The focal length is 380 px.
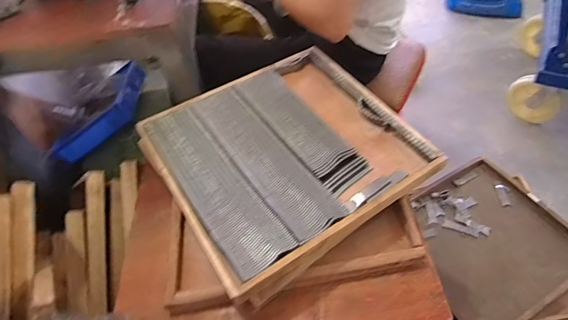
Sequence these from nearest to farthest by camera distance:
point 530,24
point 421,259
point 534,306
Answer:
point 421,259 → point 534,306 → point 530,24

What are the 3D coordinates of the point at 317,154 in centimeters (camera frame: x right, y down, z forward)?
(5.9, -1.0, 63.8)

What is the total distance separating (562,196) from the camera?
1154mm

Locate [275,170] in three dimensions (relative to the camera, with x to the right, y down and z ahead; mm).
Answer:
(-11, 18, 628)

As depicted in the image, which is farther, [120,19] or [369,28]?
[369,28]

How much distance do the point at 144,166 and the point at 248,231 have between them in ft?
1.029

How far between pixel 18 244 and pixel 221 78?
474mm

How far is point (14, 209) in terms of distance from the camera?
63.7cm

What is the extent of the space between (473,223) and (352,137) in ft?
1.663

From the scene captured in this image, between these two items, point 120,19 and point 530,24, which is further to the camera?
point 530,24

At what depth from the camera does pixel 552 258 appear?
85.5 centimetres

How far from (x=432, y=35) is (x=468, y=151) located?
0.962 meters

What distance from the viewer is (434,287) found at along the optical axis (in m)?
0.555

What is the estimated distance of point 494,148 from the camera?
1.306m

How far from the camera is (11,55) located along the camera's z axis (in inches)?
27.92

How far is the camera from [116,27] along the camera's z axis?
0.716 m

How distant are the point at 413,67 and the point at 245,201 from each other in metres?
0.650

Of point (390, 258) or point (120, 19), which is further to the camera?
point (120, 19)

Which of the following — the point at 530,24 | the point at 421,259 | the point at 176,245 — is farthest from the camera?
the point at 530,24

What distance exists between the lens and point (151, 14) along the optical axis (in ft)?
2.392

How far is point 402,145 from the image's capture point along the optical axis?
0.662m

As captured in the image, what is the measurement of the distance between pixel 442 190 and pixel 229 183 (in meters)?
0.680

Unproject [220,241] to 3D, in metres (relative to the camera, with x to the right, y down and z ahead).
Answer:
(-0.087, 0.115, 0.550)
